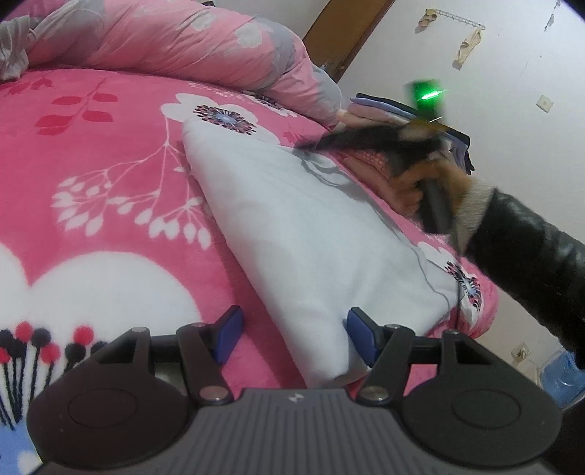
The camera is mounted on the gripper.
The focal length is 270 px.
How far is point (155, 319) away from point (126, 118)? In cm, please. Return JSON.
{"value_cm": 30.9}

How far is the pink floral blanket seen at (91, 154) away from the rolled pink quilt seen at (165, 40)? In cm, please. Return JSON.
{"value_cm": 45.3}

How far is point (148, 194) away from the white folded garment seen at (293, 227)? In cm, please. Return JSON.
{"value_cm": 12.2}

How far is point (495, 176) away from point (403, 73)? In cm, please. Return JSON.
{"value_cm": 97.5}

How far is point (64, 251) away from point (189, 107)? In cm, please. Return JSON.
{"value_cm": 40.9}

